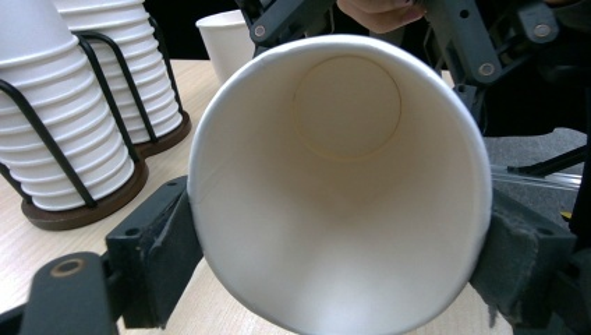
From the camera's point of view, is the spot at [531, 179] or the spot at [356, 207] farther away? spot at [531, 179]
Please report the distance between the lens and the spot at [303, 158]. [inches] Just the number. 5.3
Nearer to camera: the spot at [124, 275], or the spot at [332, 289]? spot at [124, 275]
